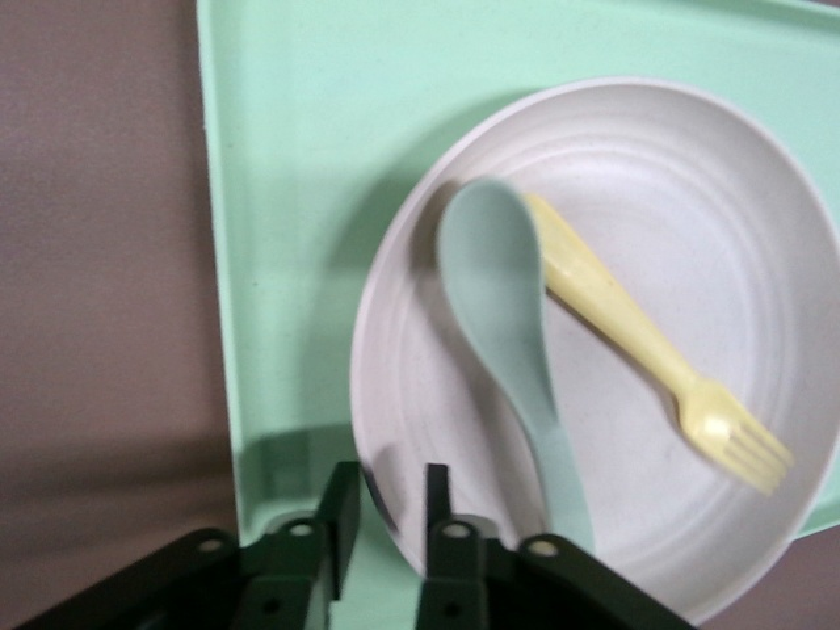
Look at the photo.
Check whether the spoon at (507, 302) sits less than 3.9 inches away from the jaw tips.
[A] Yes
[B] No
A
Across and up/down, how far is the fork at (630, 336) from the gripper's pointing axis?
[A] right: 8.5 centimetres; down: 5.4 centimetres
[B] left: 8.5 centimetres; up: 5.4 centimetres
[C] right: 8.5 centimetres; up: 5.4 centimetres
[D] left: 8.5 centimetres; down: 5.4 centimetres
C
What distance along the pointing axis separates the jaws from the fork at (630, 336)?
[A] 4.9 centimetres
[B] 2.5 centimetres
B
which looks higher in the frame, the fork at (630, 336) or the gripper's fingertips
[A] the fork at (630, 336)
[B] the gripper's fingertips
A
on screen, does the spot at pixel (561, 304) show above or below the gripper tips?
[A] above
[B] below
A
